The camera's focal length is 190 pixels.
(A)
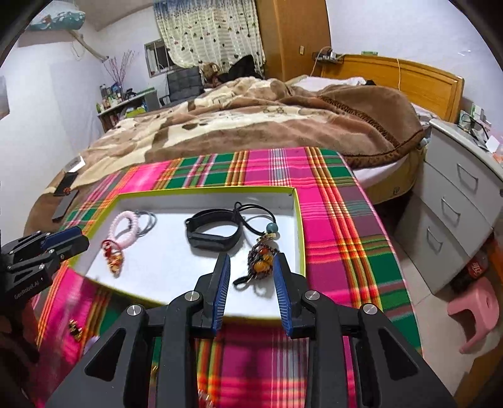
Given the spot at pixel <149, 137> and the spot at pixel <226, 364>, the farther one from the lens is the spot at pixel <149, 137>.
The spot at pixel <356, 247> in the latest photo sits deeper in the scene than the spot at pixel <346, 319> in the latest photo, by 12.2 centimeters.
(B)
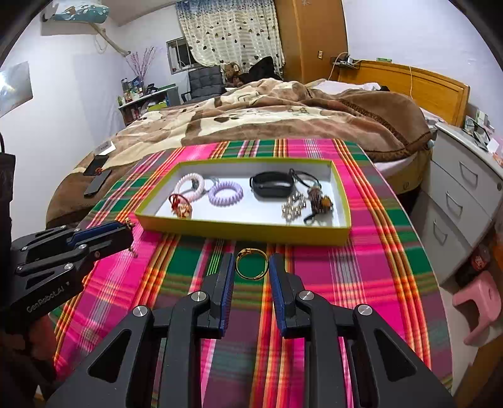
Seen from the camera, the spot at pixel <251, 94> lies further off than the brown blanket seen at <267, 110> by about 28.1 centimeters.
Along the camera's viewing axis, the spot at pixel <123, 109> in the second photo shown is 189.2 centimeters out.
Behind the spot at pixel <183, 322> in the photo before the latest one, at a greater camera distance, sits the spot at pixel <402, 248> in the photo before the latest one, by 62.7 centimeters.
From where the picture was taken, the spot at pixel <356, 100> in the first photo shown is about 63.5 centimeters away.
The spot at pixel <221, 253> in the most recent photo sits 22.0 centimeters from the camera.
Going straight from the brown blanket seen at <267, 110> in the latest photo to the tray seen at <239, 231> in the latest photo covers 90.6 centimeters.
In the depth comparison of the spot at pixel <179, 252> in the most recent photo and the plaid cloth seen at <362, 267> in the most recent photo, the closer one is the plaid cloth seen at <362, 267> in the most recent photo.
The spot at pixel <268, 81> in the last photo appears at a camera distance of 126.9 centimeters.
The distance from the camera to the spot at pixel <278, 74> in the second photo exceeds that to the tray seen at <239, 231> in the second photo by 192.1 centimeters.
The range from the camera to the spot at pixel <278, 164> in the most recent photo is 31.6 centimeters.
